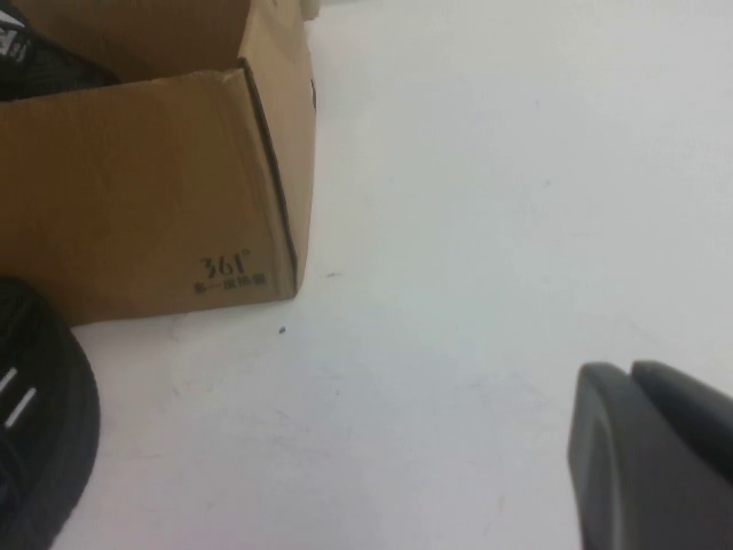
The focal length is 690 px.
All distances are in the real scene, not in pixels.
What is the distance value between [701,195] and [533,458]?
20.8 centimetres

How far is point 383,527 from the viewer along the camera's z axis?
0.849 ft

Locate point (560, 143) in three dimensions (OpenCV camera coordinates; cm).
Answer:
(13.3, -9.1, 45.3)

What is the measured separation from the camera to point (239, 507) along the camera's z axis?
0.273 metres

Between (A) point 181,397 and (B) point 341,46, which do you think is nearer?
(A) point 181,397

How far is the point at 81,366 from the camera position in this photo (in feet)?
1.055

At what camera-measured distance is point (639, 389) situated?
0.104m

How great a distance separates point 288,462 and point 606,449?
0.207 metres

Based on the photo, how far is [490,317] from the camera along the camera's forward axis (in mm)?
337

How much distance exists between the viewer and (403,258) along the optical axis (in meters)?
0.381

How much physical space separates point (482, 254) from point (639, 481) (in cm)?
30.0

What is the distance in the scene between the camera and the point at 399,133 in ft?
1.614

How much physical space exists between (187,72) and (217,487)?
323 millimetres

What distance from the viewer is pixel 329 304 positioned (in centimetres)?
35.9

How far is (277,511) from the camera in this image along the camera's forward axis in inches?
10.61

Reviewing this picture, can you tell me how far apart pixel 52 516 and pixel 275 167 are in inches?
6.72

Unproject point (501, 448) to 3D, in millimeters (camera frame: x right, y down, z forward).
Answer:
(58, 67, 279)

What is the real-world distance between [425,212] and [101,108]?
19.6 centimetres

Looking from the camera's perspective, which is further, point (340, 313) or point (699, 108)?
point (699, 108)

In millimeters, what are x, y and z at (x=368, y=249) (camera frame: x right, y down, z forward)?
(7, -19, 392)

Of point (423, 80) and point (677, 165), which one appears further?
point (423, 80)

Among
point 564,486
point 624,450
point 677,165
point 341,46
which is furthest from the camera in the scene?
point 341,46

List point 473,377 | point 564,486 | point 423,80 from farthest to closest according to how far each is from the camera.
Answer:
point 423,80 → point 473,377 → point 564,486
